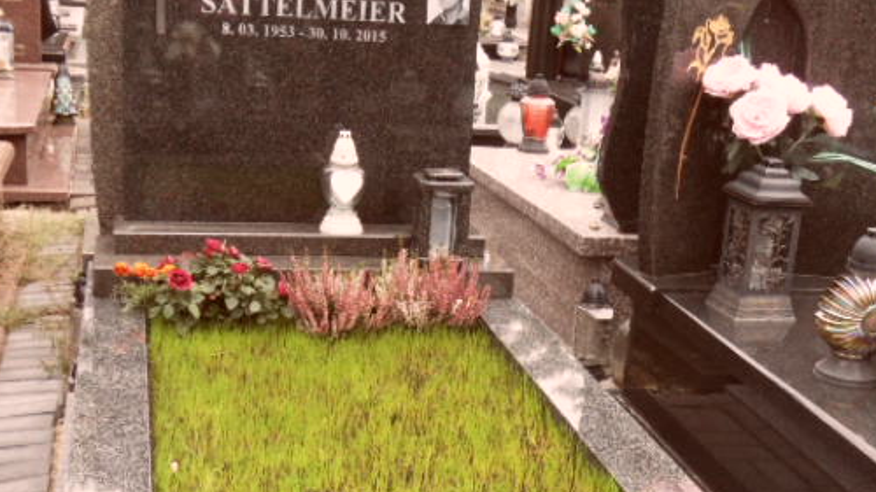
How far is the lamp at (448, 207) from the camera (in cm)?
327.7
